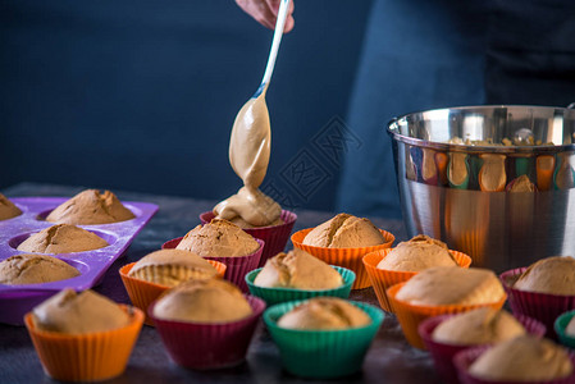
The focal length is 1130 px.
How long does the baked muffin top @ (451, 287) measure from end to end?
roughly 65 mm
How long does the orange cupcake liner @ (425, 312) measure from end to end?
roughly 66 mm
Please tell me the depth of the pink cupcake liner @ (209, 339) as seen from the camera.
roughly 675 mm
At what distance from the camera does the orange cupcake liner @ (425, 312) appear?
roughly 697 mm
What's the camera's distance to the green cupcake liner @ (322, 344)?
roughly 662 mm
